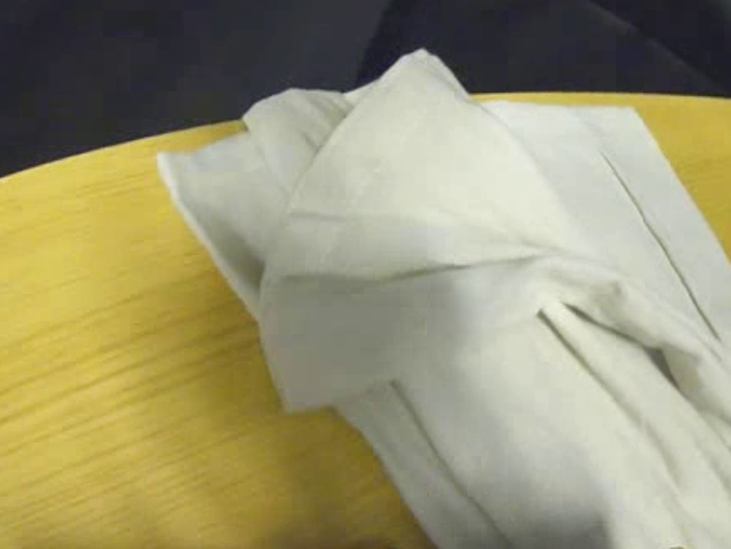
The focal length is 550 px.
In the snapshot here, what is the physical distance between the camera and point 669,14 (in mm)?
476

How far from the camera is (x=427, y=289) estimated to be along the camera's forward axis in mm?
174

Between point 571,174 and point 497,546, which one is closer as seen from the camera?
point 497,546

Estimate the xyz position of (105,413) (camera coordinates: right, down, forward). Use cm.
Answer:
(-7.6, 4.0, 13.6)

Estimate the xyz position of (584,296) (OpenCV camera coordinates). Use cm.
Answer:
(8.2, 0.9, 19.0)

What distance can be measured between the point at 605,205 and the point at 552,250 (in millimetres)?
61

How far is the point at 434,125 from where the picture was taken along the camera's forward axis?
0.21 m

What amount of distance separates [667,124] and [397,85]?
0.670 ft

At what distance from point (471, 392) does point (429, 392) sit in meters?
0.01

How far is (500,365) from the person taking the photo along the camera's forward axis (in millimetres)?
169

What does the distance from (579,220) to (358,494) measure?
0.521 ft

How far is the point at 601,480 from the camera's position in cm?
15.2

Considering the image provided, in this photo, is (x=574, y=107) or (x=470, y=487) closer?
(x=470, y=487)

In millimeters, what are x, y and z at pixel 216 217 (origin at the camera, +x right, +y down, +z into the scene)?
(-50, -22, 173)

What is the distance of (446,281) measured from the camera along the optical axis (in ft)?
0.58

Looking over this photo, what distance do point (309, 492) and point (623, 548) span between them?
0.341 feet

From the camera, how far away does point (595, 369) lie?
0.18 m

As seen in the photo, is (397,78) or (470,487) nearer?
(470,487)

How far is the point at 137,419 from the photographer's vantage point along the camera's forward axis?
5.42 inches

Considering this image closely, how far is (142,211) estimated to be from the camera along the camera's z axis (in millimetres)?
169

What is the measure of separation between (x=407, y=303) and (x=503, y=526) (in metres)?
0.08
